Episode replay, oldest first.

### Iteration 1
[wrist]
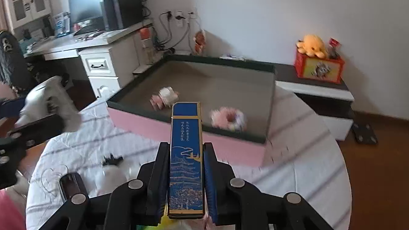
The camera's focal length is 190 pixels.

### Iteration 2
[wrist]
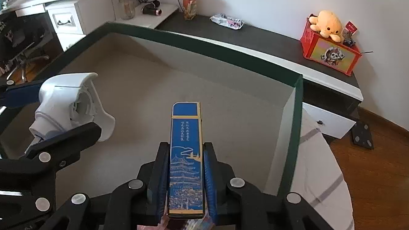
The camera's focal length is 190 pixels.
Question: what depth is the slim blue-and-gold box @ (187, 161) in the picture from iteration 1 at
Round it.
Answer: About 10 cm.

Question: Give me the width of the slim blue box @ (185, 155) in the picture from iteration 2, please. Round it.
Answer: I'd estimate 2 cm.

